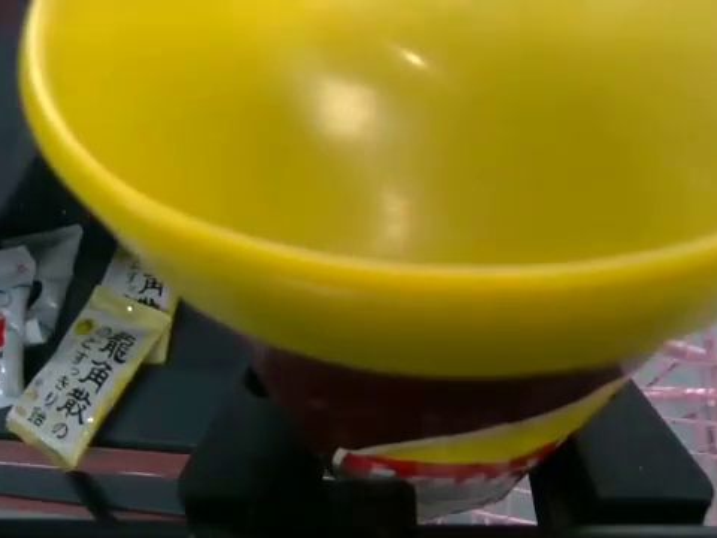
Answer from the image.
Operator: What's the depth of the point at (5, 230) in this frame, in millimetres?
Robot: 719
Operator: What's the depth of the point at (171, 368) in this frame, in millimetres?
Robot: 577
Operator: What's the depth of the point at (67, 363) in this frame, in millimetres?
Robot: 582
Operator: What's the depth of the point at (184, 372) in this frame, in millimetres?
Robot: 569
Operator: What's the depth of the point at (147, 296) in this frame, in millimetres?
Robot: 612
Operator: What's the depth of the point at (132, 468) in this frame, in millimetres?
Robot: 540
